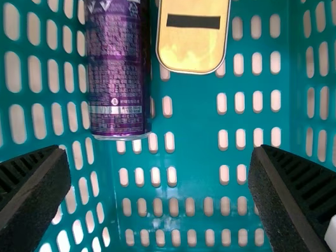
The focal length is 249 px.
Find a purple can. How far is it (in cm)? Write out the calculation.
Location: (118, 64)
Opposite edges: (87, 60), (149, 58)
Span in the image = √((149 - 87)² + (60 - 58)²) = 62 px
Actual span ≈ 5.2 cm
Distance from the camera = focal length × actual span / span in the image = 249 × 5.2 / 62 = 20.9 cm
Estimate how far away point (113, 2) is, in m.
0.193
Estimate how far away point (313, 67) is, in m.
0.204
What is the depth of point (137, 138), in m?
0.220
